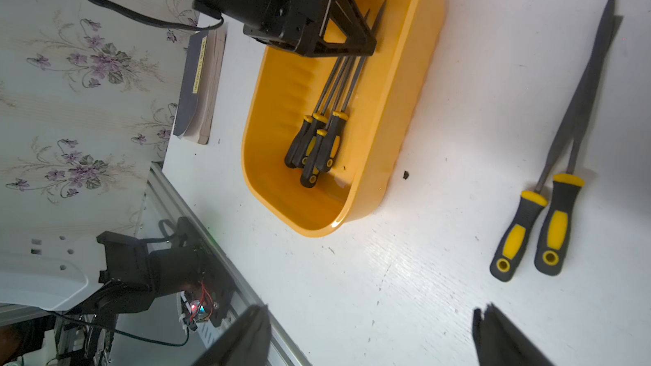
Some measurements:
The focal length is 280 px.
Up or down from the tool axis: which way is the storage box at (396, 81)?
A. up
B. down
A
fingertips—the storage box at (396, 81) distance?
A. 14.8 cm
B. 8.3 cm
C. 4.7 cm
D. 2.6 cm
A
